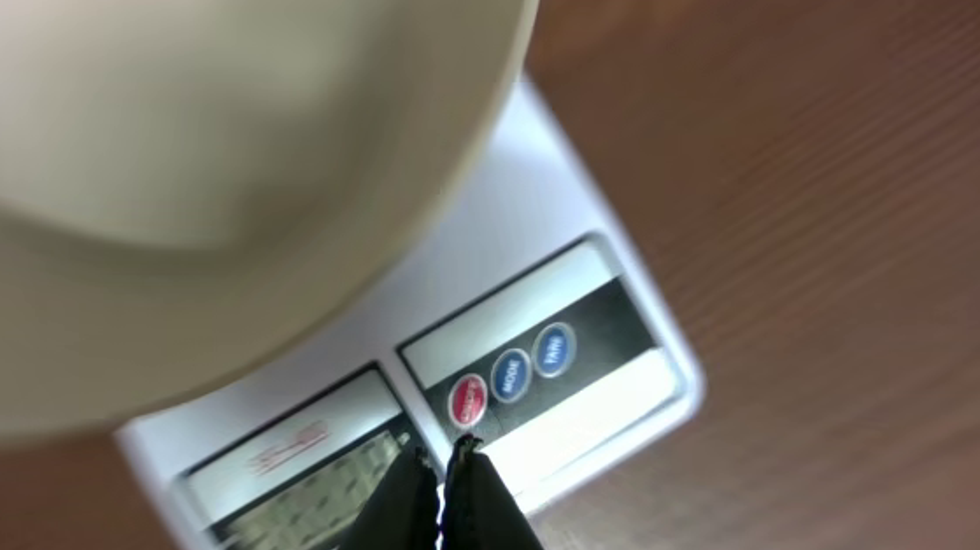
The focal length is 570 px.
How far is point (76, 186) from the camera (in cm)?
14.9
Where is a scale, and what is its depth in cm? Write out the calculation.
Pixel: (507, 340)
Edge pixels: (168, 528), (625, 237)
Apparent span = √((625 − 168)² + (528 − 237)²) = 542 px
True span ≈ 15.5 cm
Depth = focal length × true span / apparent span = 570 × 15.5 / 542 = 16.3 cm
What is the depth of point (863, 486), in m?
0.176
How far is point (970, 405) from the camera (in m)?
0.178
